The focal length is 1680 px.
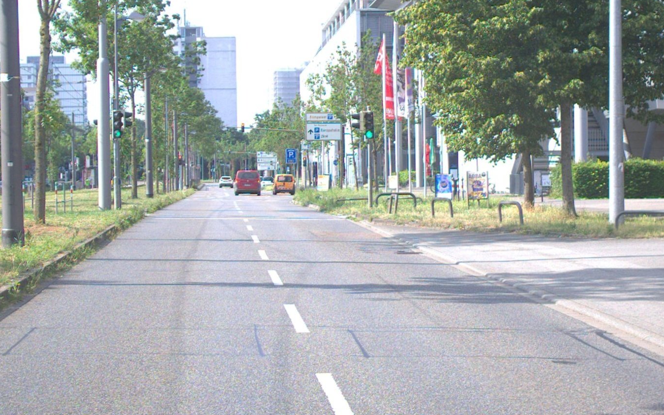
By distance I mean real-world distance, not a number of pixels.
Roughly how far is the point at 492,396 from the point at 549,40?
2830cm

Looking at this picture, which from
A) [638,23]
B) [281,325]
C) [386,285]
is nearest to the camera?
[281,325]

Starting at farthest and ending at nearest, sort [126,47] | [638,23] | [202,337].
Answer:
[126,47] > [638,23] > [202,337]

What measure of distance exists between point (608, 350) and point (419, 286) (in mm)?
6818

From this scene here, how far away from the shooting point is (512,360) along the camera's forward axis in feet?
43.5

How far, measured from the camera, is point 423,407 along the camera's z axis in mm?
10593

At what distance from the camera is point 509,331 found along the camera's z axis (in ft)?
51.4

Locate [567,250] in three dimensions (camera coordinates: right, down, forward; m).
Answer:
(4.02, 0.73, 28.77)

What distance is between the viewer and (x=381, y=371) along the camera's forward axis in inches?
493

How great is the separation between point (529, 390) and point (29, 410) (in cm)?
350

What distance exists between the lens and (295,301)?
18.7 meters

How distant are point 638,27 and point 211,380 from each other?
27.9m

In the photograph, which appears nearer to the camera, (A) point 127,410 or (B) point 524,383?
(A) point 127,410

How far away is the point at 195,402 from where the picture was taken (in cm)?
1071

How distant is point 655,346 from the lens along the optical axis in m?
14.6

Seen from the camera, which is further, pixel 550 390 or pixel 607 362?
pixel 607 362

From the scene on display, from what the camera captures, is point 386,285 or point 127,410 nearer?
point 127,410

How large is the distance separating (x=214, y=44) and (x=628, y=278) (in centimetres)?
5342

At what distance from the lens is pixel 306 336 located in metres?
14.8

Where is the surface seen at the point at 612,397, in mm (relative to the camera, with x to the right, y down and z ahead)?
(1878, 1266, 11297)

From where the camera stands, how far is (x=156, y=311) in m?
17.2

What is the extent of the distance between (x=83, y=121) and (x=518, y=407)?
24012 millimetres

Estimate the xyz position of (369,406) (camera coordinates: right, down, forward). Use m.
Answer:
(0.24, 1.25, 10.61)
